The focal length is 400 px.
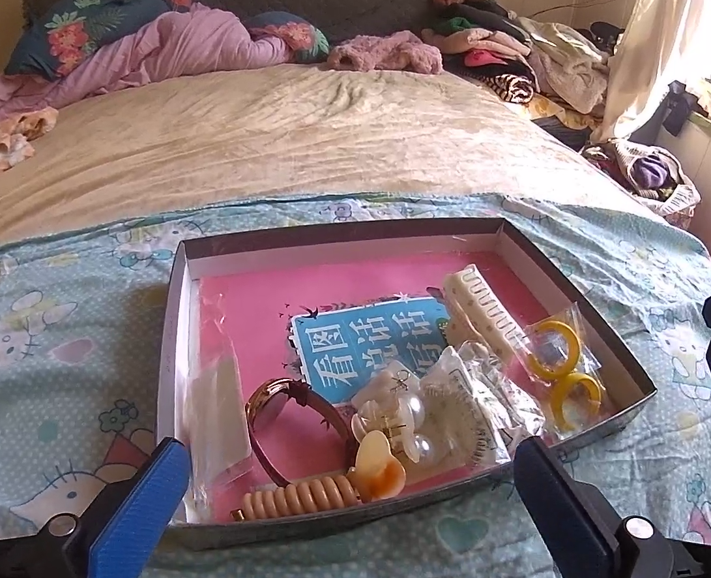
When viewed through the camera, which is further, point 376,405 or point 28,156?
point 28,156

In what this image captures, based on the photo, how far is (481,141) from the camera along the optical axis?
723mm

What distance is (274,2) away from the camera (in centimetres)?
149.9

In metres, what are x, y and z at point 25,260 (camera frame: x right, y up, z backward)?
(-0.350, 0.042, -0.321)

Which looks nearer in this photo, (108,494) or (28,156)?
(108,494)

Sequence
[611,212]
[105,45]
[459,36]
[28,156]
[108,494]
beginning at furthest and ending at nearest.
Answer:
[459,36] → [105,45] → [28,156] → [611,212] → [108,494]

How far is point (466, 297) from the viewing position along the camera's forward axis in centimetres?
26.1

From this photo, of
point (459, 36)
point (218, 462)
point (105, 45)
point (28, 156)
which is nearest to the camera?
point (218, 462)

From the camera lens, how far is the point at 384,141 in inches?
25.26

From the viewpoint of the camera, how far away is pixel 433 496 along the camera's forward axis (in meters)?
0.17

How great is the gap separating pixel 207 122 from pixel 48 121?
1.707 ft

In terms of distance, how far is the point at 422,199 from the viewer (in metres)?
0.46

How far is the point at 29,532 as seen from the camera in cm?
12.9

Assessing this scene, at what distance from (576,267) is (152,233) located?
44.2 centimetres

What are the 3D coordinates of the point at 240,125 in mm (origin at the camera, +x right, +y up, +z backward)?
(-203, 297, -661)

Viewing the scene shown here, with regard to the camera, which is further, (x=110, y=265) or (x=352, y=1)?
(x=352, y=1)

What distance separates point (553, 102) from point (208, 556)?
1875 mm

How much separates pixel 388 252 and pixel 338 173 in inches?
7.71

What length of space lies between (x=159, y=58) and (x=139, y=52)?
0.08m

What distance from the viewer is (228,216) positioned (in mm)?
394

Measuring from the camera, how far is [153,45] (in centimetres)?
104.7

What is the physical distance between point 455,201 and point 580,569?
444mm

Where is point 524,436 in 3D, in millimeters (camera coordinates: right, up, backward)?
(93, -78, -194)
